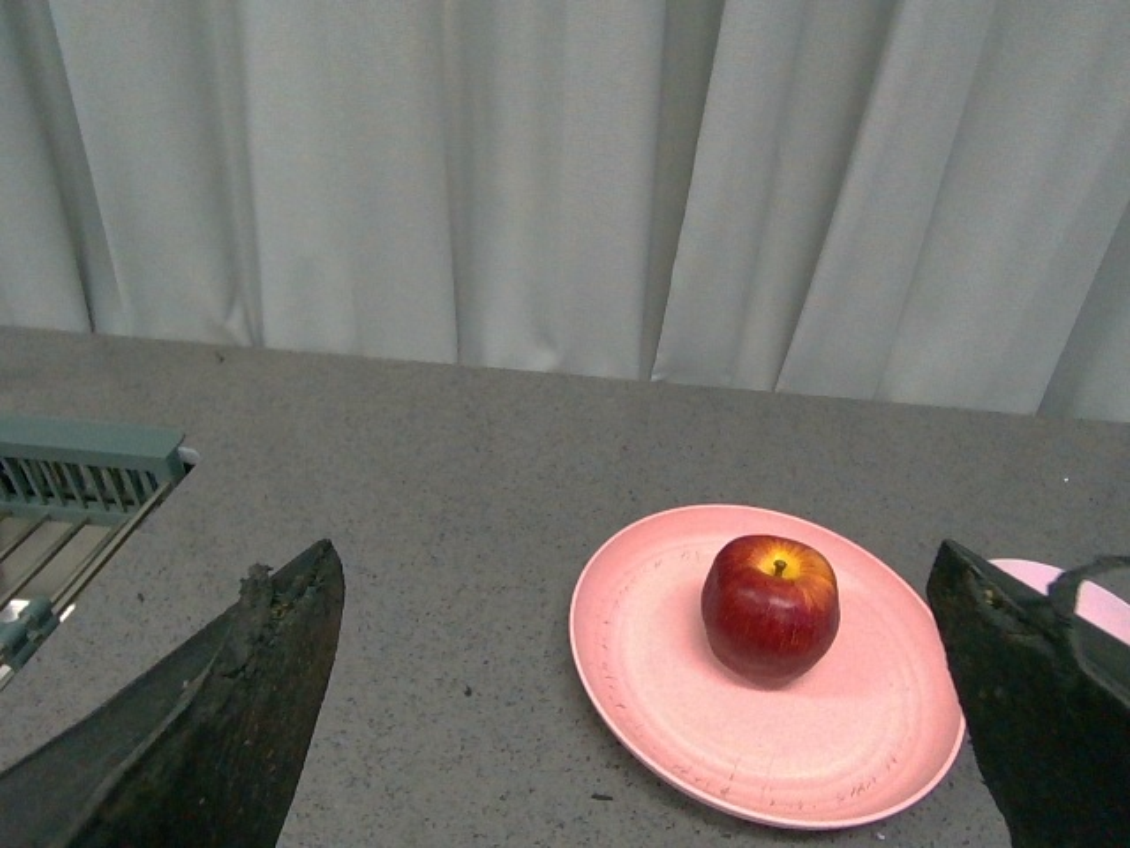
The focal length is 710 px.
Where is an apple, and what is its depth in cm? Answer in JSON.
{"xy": [770, 592], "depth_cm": 37.9}
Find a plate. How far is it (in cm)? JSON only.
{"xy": [837, 749], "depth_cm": 38.2}
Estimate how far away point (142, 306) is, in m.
0.736
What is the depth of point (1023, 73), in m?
0.554
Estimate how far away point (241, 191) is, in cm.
67.1
